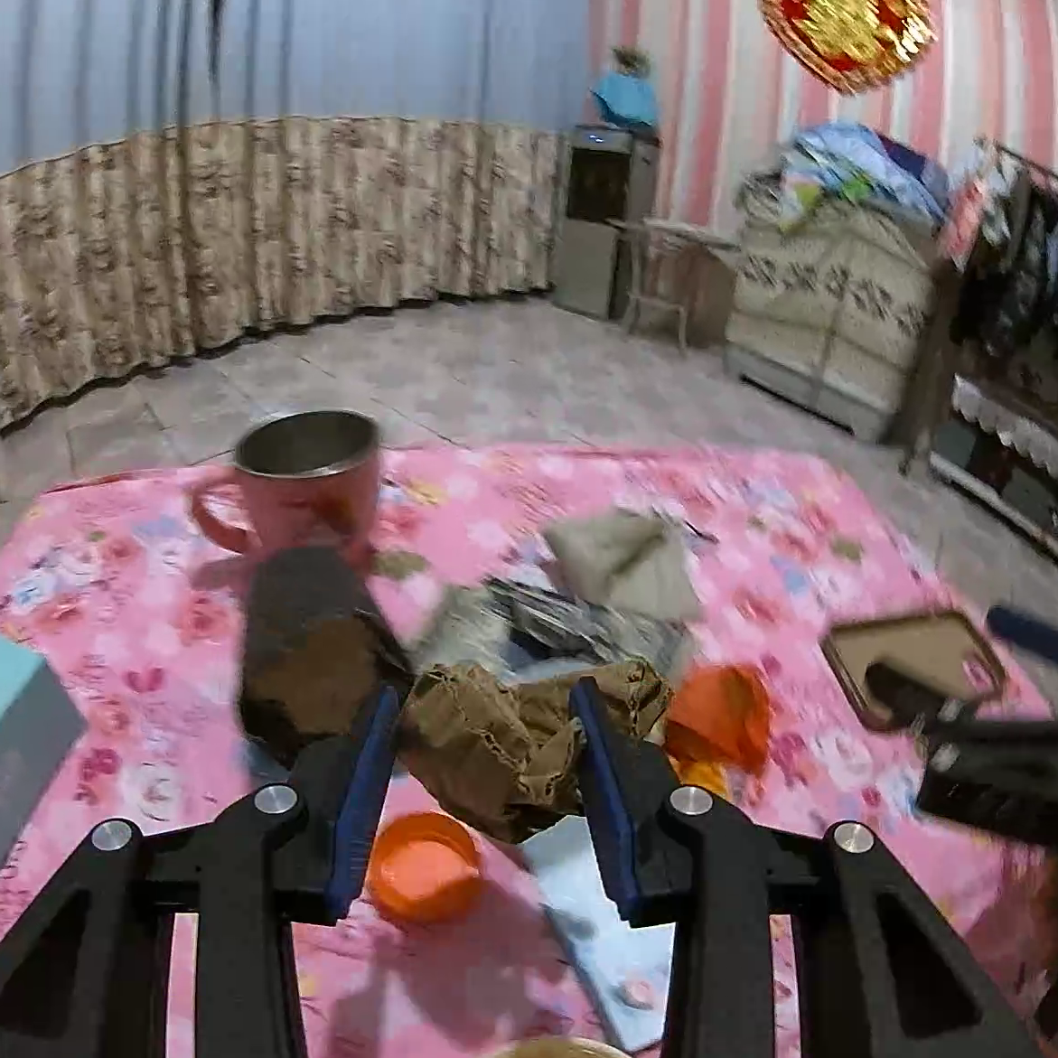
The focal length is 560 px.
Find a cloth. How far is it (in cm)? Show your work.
Pixel: (618, 557)
Edge pixels: (553, 553), (686, 570)
Size in the image = √((686 − 553)² + (570 − 553)²) = 134 px
Real size ≈ 7.3 cm
Distance from the camera = focal length × real size ÷ size in the image = 560 × 7.3 ÷ 134 = 30.5 cm
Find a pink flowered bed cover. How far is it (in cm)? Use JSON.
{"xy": [107, 576], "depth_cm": 27.9}
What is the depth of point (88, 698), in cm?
21.3
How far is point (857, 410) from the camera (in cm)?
168.7
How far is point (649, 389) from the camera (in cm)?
183.9
